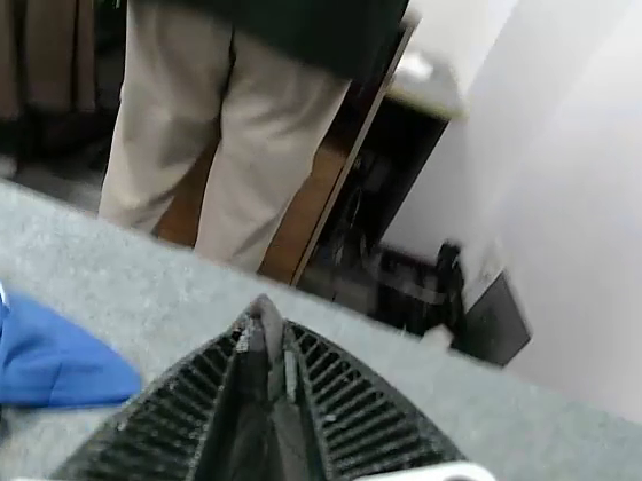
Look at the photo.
est. distance pixel (457, 395) to pixel (46, 284) (m)	0.42
which nearer pixel (492, 289) vs pixel (457, 395)	pixel (457, 395)
farther from viewpoint pixel (46, 284) vs pixel (26, 129)	pixel (26, 129)
pixel (419, 152) depth estimate (m)	1.38
pixel (641, 451) depth estimate (m)	0.55
range to pixel (413, 235) (m)	1.65
measured distance pixel (492, 289) to pixel (419, 152) (m)	0.39
